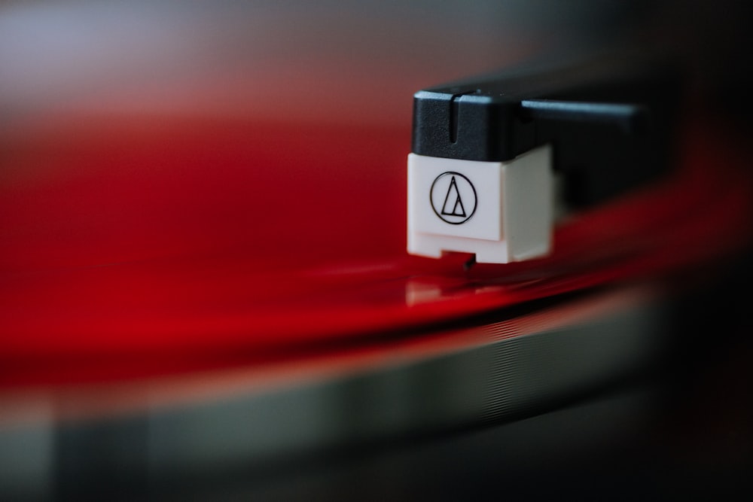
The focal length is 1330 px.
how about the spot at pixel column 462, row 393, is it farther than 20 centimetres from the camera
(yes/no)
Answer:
No
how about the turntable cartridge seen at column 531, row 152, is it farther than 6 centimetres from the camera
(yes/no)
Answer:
Yes
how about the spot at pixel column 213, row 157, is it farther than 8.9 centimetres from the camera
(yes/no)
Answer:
Yes
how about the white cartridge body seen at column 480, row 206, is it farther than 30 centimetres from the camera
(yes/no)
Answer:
No
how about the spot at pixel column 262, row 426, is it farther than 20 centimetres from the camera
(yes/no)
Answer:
No
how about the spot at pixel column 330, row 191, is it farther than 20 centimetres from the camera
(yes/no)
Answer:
No
